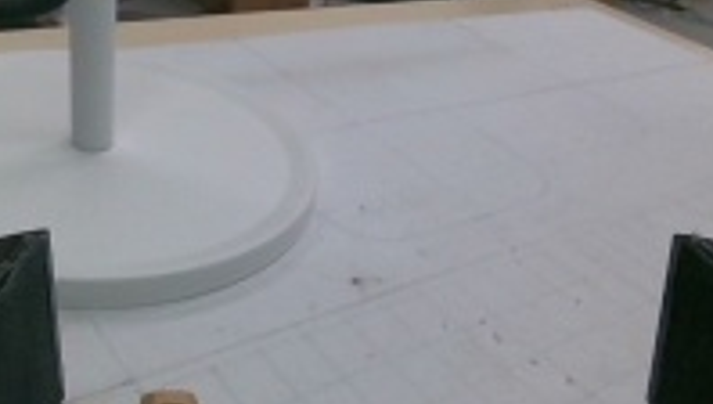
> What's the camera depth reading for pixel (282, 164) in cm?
Approximately 37.1 cm.
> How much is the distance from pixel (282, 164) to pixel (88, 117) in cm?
Best guess: 9.2 cm.
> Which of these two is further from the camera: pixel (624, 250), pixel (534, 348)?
Pixel (624, 250), by depth.
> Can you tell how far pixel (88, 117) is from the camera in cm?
Maybe 33.6 cm.
